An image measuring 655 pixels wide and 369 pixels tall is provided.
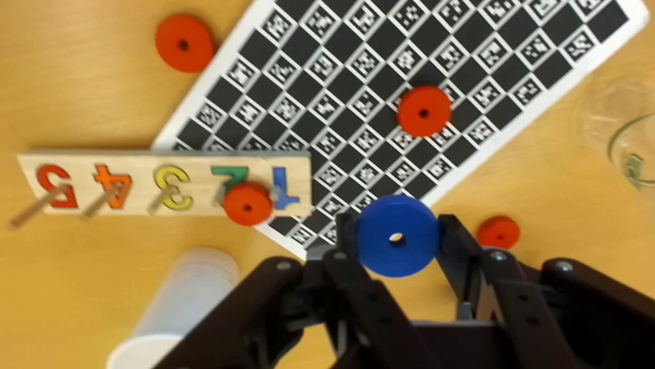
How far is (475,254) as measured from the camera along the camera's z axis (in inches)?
5.10

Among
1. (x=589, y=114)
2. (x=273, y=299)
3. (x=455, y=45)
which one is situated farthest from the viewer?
(x=589, y=114)

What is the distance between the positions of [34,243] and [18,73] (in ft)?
0.505

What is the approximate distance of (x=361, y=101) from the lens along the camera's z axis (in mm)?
266

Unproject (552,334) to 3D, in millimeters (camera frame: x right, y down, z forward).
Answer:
(49, 33, 83)

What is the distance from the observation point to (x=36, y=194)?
0.955 feet

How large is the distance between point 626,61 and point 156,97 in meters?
0.342

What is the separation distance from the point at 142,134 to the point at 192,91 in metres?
0.057

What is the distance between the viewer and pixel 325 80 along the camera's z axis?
10.19 inches

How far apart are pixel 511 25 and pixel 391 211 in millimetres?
169

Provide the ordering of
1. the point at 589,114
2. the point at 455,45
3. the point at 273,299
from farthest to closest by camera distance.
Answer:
the point at 589,114
the point at 455,45
the point at 273,299

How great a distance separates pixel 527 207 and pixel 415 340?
31.0 cm

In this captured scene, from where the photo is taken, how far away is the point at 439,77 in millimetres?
258

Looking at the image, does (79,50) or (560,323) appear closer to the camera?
(560,323)

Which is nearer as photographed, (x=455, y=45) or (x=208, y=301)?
(x=455, y=45)

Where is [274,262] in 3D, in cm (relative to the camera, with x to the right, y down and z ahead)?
(-1.7, 2.4, 11.8)

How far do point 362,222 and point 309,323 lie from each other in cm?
5.7

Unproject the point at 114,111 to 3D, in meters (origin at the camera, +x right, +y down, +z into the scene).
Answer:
(-0.155, -0.054, 0.272)

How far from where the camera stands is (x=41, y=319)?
1.243ft

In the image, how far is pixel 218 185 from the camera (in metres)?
0.283

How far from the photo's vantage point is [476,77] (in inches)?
10.16

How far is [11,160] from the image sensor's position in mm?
287

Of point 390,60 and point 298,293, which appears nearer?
point 298,293
